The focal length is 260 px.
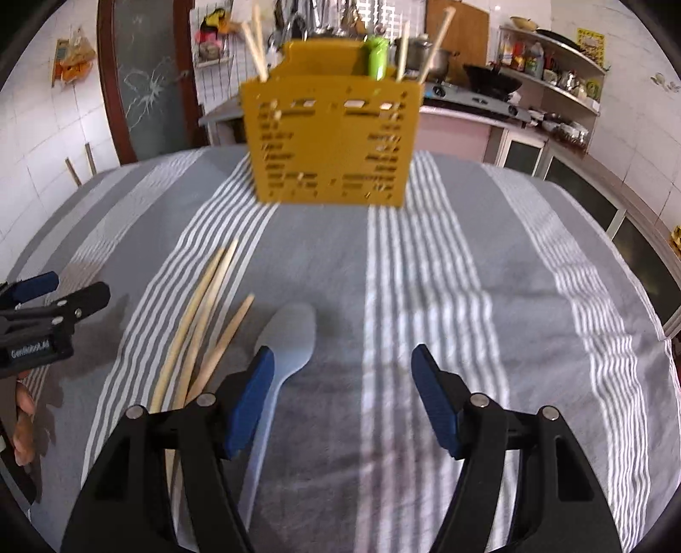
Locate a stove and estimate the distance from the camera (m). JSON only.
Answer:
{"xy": [477, 102], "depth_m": 0.804}

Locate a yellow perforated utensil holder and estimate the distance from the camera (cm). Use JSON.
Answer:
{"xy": [332, 141], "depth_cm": 20.6}

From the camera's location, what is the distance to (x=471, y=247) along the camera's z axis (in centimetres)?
21.1

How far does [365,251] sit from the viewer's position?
206 millimetres

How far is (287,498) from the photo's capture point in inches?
3.56

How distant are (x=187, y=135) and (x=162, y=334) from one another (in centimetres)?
152.0

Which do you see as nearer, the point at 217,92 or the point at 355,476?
the point at 355,476

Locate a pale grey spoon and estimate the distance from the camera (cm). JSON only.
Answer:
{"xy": [290, 336], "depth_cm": 14.7}

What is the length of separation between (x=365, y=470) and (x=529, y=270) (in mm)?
209

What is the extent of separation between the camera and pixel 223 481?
0.044m

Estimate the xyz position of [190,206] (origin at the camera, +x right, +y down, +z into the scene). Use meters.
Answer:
(-0.170, -0.083, 0.252)

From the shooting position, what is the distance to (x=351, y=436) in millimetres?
114

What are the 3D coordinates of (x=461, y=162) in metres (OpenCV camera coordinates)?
(0.182, -0.178, 0.341)

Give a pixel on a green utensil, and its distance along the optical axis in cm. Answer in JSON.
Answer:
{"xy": [377, 60], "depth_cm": 18.6}

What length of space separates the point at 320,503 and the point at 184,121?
1.642m

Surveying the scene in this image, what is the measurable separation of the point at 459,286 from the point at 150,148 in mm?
1757

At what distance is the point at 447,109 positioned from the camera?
77.5cm

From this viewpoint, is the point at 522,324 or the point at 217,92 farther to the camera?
the point at 217,92

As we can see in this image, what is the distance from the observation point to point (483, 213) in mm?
251

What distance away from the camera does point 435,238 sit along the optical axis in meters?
0.218

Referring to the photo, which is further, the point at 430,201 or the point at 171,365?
the point at 430,201
